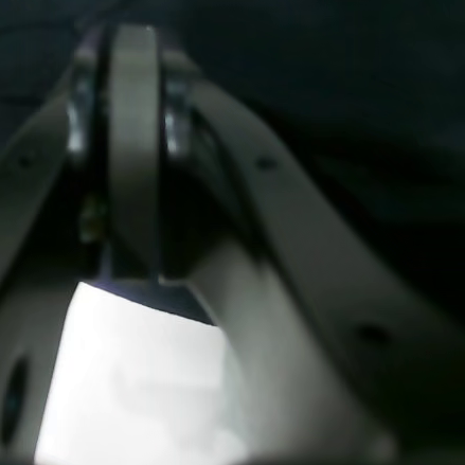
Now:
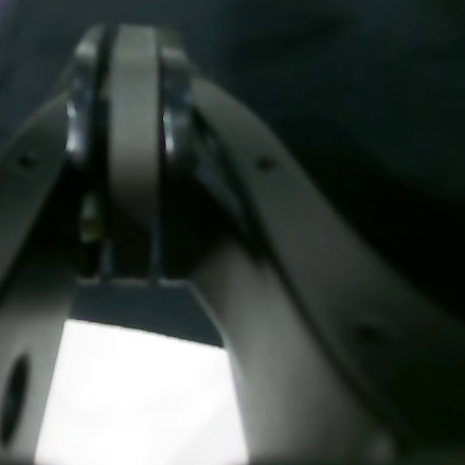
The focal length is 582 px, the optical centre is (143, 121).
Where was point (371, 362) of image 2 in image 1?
on the gripper
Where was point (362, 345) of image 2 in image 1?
on the gripper
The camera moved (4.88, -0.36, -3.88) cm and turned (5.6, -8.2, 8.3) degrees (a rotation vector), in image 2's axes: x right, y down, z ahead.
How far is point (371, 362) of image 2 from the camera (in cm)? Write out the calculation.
In image 1: it moves with the camera, so can't triangulate
Estimated depth ≈ 5.4 cm
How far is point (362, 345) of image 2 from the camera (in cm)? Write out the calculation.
In image 1: it moves with the camera, so can't triangulate
Estimated depth ≈ 5.6 cm
